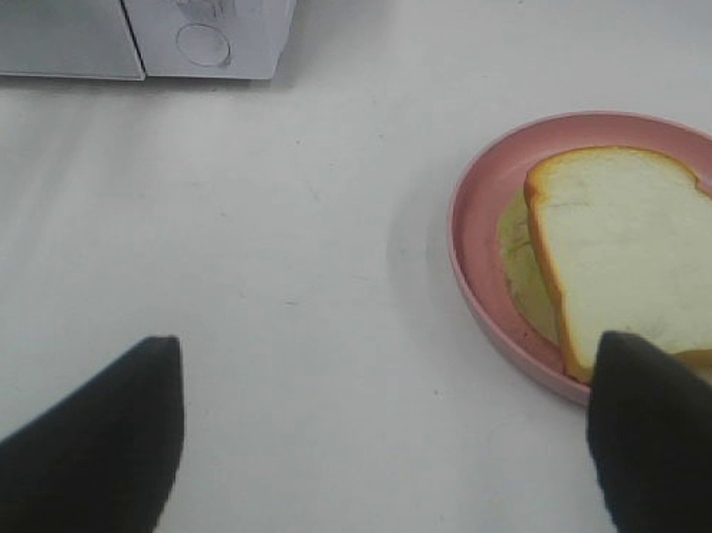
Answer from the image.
To be level with the sandwich at column 639, row 256, the gripper must still advance 23 centimetres.
To reach the sandwich at column 639, row 256, the hand has to go right.
